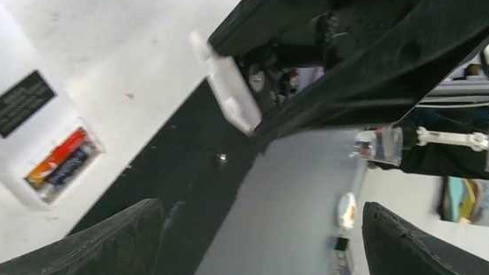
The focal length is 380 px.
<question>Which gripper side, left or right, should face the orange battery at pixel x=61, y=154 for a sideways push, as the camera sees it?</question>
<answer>left</answer>
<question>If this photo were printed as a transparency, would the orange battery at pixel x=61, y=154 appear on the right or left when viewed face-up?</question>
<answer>left</answer>
